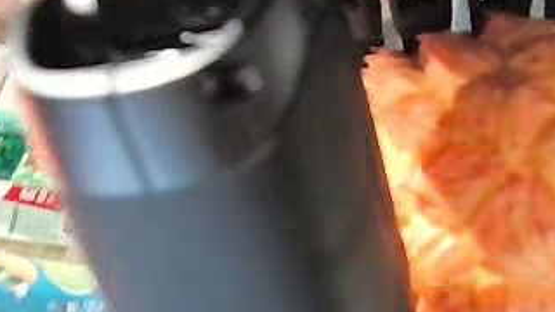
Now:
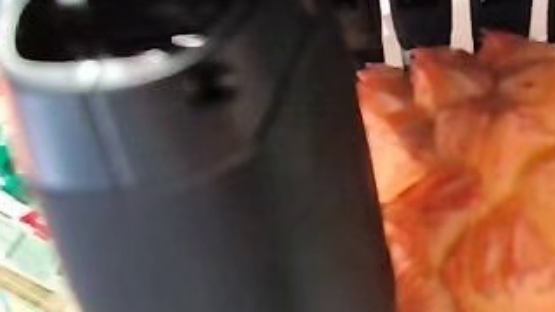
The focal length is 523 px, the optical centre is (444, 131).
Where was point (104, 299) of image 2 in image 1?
on the gripper
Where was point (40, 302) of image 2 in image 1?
[61, 257]
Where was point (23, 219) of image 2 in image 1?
[8, 196]
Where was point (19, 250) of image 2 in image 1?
[20, 222]
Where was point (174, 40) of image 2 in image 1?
on the gripper
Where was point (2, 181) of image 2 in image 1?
out of view
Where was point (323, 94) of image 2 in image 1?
on the gripper
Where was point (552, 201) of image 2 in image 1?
moved
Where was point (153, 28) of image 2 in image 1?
on the gripper
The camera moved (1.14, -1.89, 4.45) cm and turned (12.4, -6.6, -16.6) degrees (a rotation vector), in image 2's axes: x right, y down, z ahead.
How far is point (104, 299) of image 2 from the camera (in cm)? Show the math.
Match in image 1: it moves with the camera, so can't triangulate
Depth ≈ 5.9 cm
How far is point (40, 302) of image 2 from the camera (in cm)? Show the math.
Match in image 1: (61, 257)
Lens distortion: small
With the camera's turn undone = (61, 257) rotated by (-12.4, 6.6, 16.6) degrees = (95, 261)
Disparity in x = 95 - 40 = 55 px
Pixels from centre = 95 - 444 = -349 px
Depth = (focal length * move right - pixels from centre * move ahead) / disparity = (523 * 1.14 - (-349) * 4.45) / 55 = (596.22 - (-1553.05)) / 55 = 2149.27 / 55 = 39.1 cm
